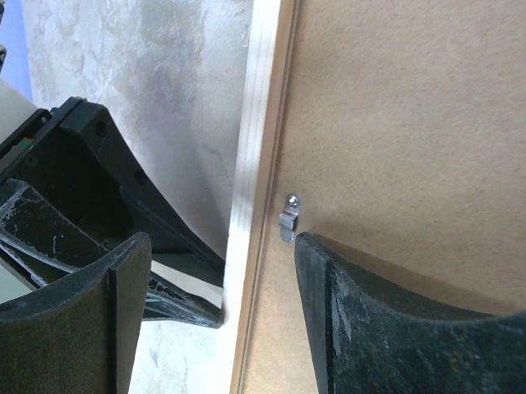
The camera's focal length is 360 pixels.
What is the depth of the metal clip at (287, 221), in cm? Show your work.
True size ≈ 2.3 cm
Edge pixels: (284, 242), (292, 194)
Size in the image = √((292 - 284)² + (242 - 194)²) = 49 px
Depth = focal length × true size / size in the image = 360 × 2.3 / 49 = 16.9 cm
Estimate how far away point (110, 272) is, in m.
0.098
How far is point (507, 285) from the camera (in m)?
0.103
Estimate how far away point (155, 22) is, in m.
0.225
